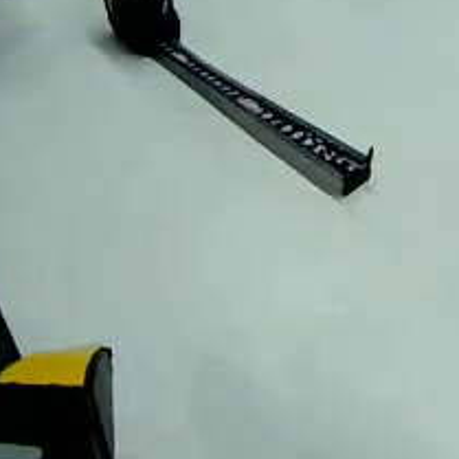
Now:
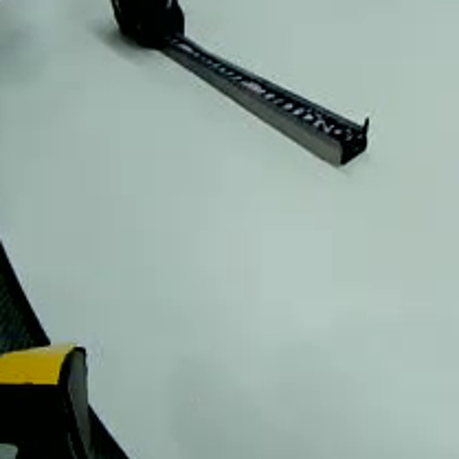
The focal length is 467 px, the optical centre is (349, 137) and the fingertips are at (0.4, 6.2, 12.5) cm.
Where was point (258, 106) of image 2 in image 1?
[255, 127]
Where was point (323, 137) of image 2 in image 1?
[324, 165]
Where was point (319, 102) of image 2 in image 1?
[320, 125]
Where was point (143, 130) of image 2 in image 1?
[133, 149]
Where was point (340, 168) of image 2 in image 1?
[341, 200]
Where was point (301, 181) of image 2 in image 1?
[300, 212]
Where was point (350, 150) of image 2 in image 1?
[352, 181]
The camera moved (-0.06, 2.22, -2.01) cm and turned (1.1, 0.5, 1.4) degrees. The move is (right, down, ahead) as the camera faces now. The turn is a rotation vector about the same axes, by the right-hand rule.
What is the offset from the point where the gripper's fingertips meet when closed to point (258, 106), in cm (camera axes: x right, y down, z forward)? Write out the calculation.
Match in image 1: (255, 127)
Lens distortion: small
With the camera's turn undone = (255, 127) rotated by (-1.1, -0.5, -1.4) degrees = (251, 138)
Parallax in y = 138 - 106 = 32 px
Pixels from centre = 138 - 137 = 1 px
Depth = (focal length * move down - pixels from centre * move ahead) / parallax = (467 * 2.22 - 1 * (-2.01)) / 32 = (1036.74 - (-2.01)) / 32 = 1038.75 / 32 = 32.5 cm
Right of the camera: about -6.5 cm
Down from the camera: about -2.2 cm
From the fingertips = (right, down, depth) - fingertips = (-6.5, -2.2, 32.5) - (0.4, 6.2, 12.5) = (-6.9, -8.4, 20.0) cm
Is that point where the fingertips would close? no
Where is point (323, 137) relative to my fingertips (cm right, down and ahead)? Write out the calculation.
Match in image 1: (324, 165)
Lens distortion: small
With the camera's turn undone = (324, 165) rotated by (-1.1, -0.5, -1.4) degrees = (321, 175)
Parallax in y = 175 - 137 = 38 px
Pixels from centre = 175 - 137 = 38 px
Depth = (focal length * move down - pixels from centre * move ahead) / parallax = (467 * 2.22 - 38 * (-2.01)) / 38 = (1036.74 - (-76.38)) / 38 = 1113.12 / 38 = 29.3 cm
Right of the camera = (x - centre x) * depth / focal length = (323 - 349) * 29.3 / 467 = -1.6 cm
Down from the camera = (y - centre y) * depth / focal length = (137 - 137) * 29.3 / 467 = 0.0 cm
From the fingertips = (right, down, depth) - fingertips = (-1.6, 0.0, 29.3) - (0.4, 6.2, 12.5) = (-2.0, -6.2, 16.8) cm
Is that point where the fingertips would close? no
